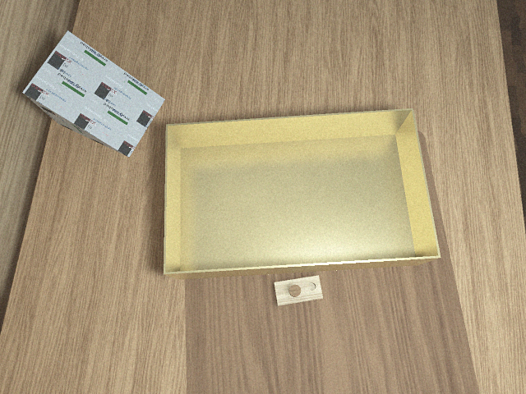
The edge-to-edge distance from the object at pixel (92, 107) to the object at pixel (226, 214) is 7.1 cm.
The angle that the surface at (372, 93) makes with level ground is 0 deg.
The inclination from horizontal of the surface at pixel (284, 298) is 1 deg.
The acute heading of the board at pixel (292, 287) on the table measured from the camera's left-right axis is 9 deg.
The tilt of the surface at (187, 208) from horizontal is 0 deg.
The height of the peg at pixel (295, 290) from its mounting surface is 1.4 cm.
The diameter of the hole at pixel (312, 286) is 1.2 cm.
